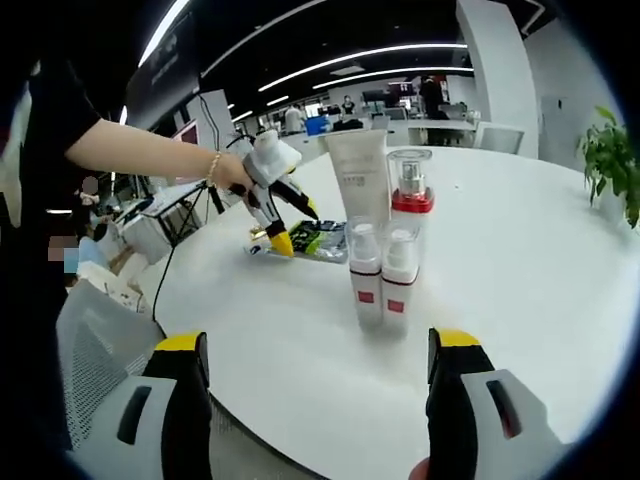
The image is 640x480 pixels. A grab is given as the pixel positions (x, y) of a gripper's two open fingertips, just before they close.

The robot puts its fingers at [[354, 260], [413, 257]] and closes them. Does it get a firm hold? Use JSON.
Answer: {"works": false, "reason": "too_narrow"}

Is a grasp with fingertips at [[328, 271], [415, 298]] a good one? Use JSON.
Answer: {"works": false, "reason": "misses"}

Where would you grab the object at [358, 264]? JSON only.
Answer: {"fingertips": [[341, 250], [429, 267]]}

